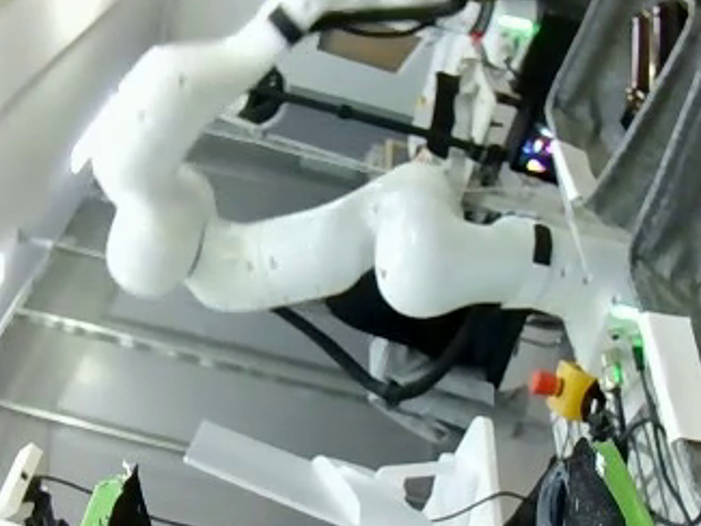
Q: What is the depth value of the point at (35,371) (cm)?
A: 336.7
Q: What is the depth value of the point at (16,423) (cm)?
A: 313.7
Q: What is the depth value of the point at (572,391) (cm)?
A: 99.3
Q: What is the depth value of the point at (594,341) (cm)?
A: 91.8
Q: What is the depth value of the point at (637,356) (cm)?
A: 86.4
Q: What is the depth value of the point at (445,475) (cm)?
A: 117.3
